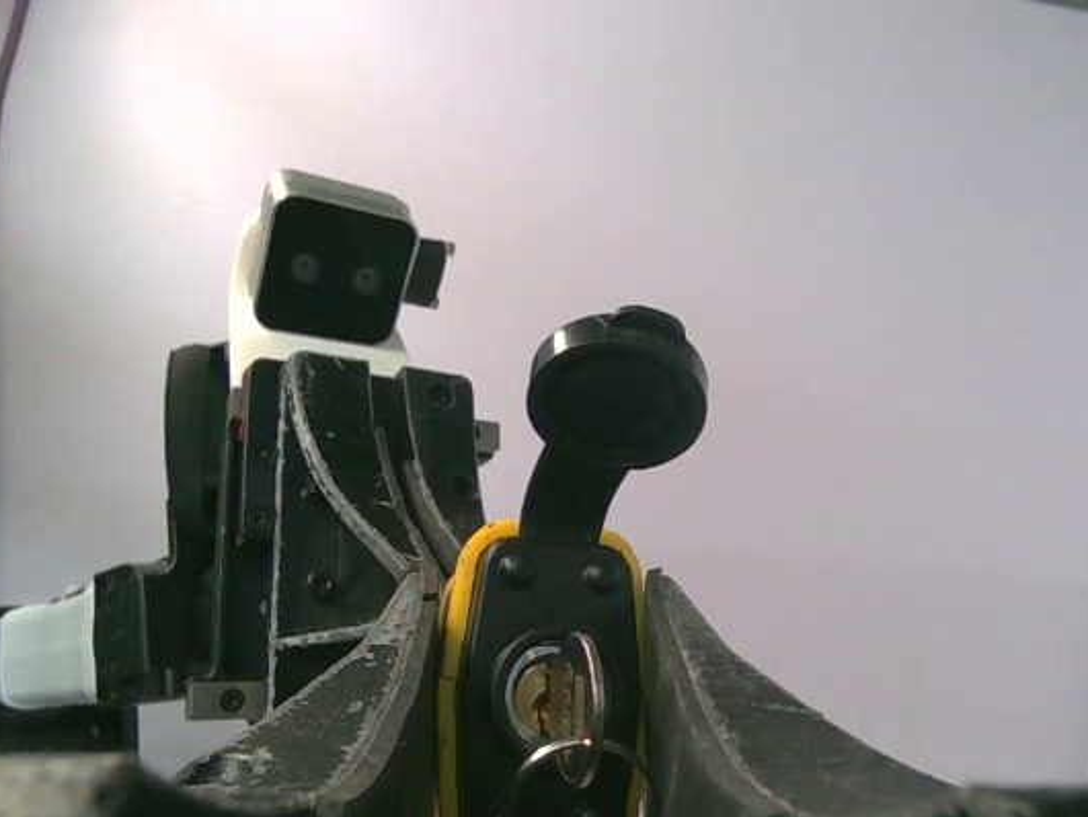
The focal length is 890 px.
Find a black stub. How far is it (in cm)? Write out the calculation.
Pixel: (616, 370)
Endpoints: (531, 381), (705, 392)
Size in pixels = √((705 − 531)² + (392 − 381)²) = 174 px
True size ≈ 2.2 cm
Distance from the camera = focal length × true size ÷ size in pixels = 890 × 2.2 ÷ 174 = 11.3 cm
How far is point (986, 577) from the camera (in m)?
0.779
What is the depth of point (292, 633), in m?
0.207
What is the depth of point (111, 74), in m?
0.633
